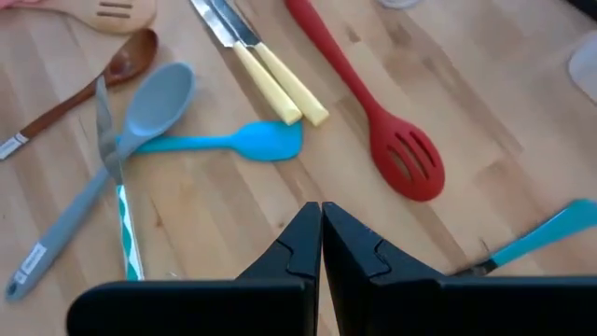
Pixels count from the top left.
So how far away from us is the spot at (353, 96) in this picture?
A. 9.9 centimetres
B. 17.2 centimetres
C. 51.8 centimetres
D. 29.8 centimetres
D. 29.8 centimetres
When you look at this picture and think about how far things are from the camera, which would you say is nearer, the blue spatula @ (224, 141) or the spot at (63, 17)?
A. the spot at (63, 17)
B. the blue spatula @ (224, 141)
B. the blue spatula @ (224, 141)
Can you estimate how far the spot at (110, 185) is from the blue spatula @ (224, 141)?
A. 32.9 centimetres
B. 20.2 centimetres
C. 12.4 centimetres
C. 12.4 centimetres
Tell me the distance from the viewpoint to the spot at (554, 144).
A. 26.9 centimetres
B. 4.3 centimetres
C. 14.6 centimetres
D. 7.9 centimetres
A. 26.9 centimetres
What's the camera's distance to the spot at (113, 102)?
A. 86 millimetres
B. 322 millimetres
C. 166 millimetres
B. 322 millimetres
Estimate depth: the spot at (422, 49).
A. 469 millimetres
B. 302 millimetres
B. 302 millimetres
